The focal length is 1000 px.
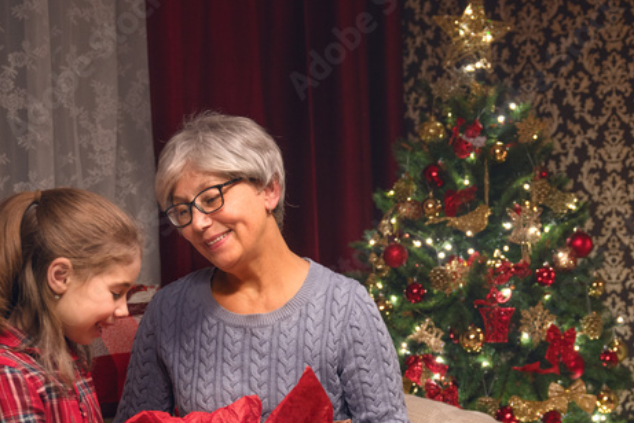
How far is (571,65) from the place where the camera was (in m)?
4.98

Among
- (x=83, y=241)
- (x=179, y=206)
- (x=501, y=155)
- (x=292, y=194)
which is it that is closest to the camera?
(x=83, y=241)

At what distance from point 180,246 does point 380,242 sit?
2.56ft

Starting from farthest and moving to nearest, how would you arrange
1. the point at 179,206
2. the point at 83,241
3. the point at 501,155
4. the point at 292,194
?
the point at 292,194 → the point at 501,155 → the point at 179,206 → the point at 83,241

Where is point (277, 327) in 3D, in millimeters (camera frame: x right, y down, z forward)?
(-91, 269, 2327)

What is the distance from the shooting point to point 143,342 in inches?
97.4

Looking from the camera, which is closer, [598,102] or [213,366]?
[213,366]

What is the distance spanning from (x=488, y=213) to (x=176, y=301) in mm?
1746

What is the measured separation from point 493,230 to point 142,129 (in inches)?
54.8

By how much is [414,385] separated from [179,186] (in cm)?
177

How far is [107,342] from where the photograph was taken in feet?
8.72

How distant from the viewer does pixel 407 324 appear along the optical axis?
12.8ft

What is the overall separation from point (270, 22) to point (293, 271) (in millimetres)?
2345

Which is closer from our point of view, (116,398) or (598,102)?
(116,398)

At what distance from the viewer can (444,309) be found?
3858 mm

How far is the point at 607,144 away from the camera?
485 cm

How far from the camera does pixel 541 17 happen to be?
5.13 metres

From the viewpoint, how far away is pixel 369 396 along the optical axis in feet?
7.44

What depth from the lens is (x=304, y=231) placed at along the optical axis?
14.9 ft

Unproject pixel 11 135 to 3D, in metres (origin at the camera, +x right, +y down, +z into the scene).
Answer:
(-1.00, -0.24, 3.50)

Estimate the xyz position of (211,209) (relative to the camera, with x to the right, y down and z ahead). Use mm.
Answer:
(-235, -2, 2313)

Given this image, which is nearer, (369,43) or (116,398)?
(116,398)

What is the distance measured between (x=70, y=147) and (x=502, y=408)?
1864 mm
